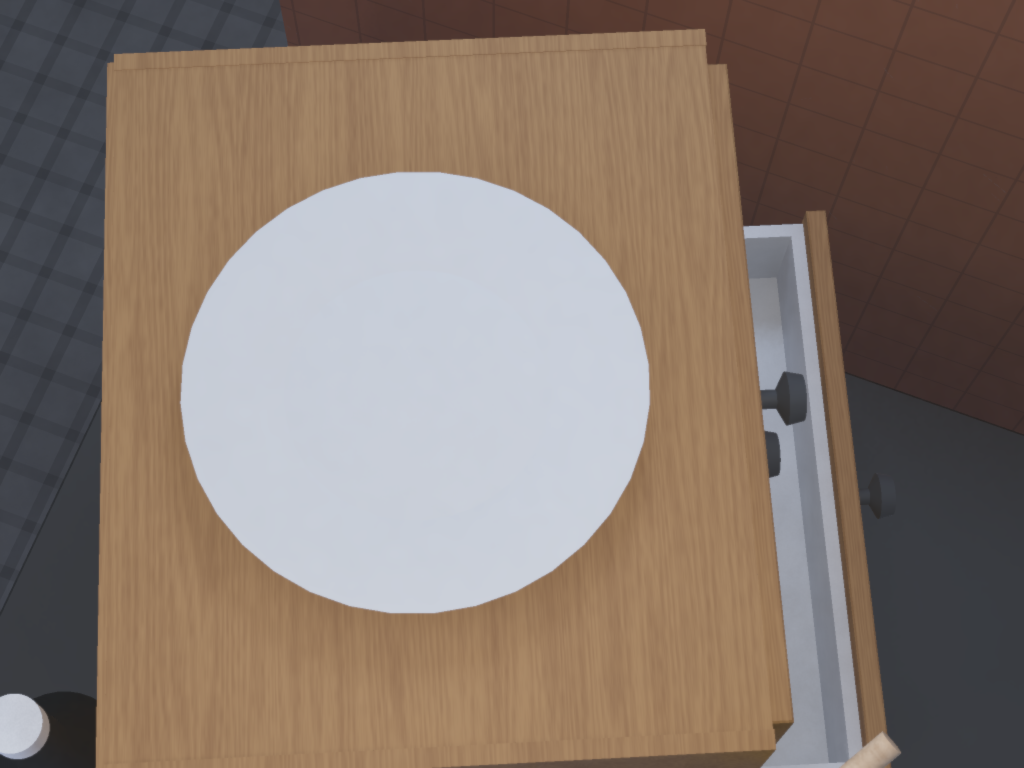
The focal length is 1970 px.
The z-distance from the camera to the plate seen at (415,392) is ninety-four centimetres.
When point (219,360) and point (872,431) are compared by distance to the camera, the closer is point (219,360).
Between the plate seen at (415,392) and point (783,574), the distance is thirty-six centimetres.
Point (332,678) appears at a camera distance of ninety centimetres.
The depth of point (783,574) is one hundred twenty-one centimetres.
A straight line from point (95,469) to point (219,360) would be forty-three centimetres long.
